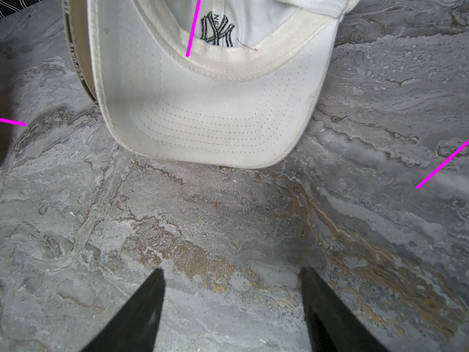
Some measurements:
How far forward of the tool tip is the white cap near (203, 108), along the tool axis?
about 0.134 m

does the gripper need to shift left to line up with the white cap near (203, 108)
yes

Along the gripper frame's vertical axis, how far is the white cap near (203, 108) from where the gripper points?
up by 0.042 m

